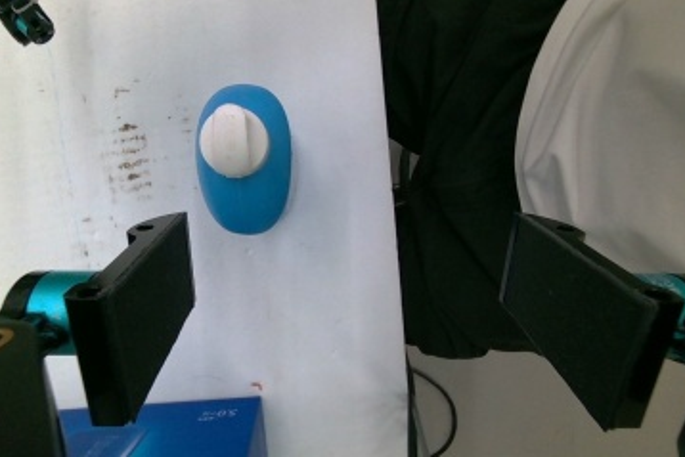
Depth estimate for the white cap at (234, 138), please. Somewhere near 191 millimeters.
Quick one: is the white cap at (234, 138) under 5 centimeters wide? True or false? True.
